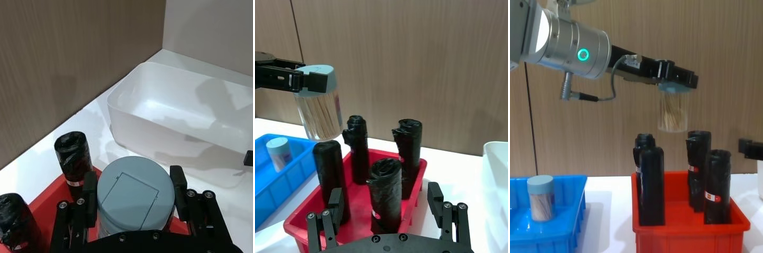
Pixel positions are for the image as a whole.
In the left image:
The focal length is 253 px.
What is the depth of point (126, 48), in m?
0.74
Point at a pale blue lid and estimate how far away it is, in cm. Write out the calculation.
Position in the image: (132, 192)
Opposite edges: (97, 199), (174, 189)
Apparent size = √((174 − 97)² + (199 − 189)²) = 78 px
True size ≈ 5.0 cm
Depth = focal length × true size / apparent size = 253 × 5.0 / 78 = 16.2 cm
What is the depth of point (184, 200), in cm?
15.9
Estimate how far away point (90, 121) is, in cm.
63.9
